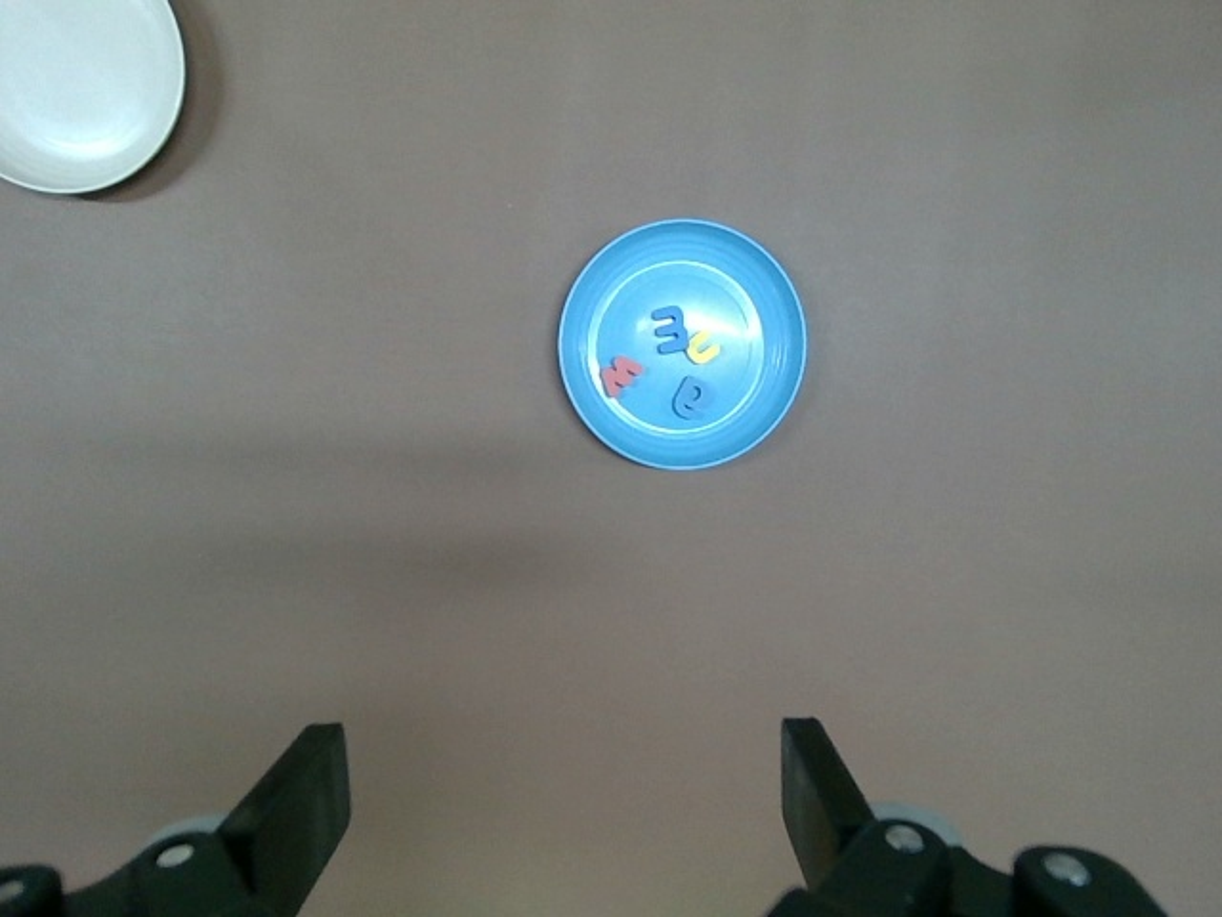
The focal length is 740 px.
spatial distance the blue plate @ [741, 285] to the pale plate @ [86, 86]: 54.0 centimeters
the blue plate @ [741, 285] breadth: 19.7 centimeters
